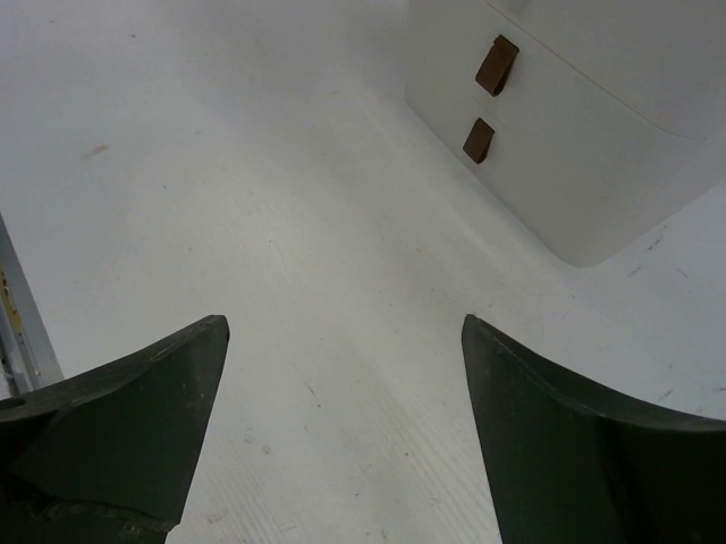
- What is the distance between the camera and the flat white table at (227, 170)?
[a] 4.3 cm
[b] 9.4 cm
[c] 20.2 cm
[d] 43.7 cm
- d
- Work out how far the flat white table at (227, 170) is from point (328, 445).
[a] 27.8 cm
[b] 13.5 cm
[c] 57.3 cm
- a
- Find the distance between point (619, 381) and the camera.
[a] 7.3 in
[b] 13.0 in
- b
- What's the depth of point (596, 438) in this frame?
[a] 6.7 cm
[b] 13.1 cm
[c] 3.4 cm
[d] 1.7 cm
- a
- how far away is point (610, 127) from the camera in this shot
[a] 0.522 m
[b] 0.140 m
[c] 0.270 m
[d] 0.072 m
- c
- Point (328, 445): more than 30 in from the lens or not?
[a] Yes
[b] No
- b
